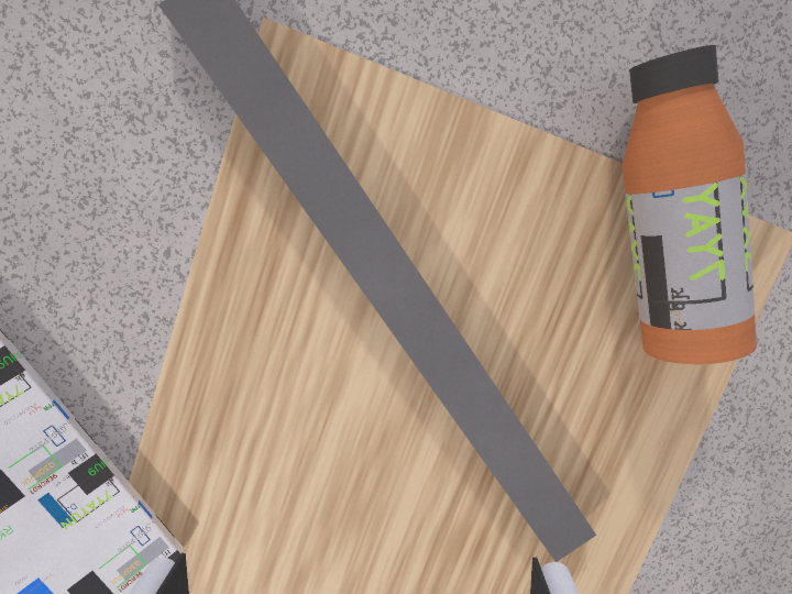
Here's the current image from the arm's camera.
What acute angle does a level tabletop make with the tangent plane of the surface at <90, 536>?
19°.

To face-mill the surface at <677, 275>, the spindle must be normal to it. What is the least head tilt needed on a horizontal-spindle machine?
43°.

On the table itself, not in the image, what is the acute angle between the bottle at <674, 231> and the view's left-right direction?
78°.

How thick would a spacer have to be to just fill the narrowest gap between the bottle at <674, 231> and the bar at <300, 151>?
64mm.

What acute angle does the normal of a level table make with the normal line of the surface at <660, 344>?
74°.

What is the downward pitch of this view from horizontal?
77°.

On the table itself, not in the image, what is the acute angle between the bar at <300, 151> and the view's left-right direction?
56°.

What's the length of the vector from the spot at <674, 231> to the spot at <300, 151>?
149mm.

